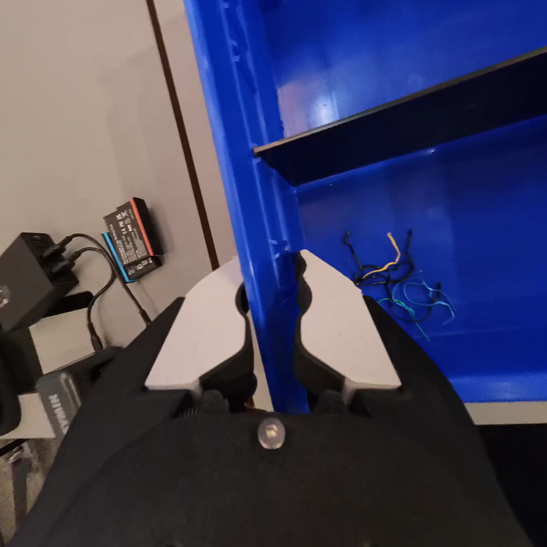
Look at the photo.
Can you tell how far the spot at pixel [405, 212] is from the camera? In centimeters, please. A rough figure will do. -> Approximately 16 centimeters.
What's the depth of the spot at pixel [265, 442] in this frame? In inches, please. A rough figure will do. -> Approximately 2 inches.
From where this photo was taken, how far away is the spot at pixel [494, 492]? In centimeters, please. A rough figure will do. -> Approximately 4 centimeters.
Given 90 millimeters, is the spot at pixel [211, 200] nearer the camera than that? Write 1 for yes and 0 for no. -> 0
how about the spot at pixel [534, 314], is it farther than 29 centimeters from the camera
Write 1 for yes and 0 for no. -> 0
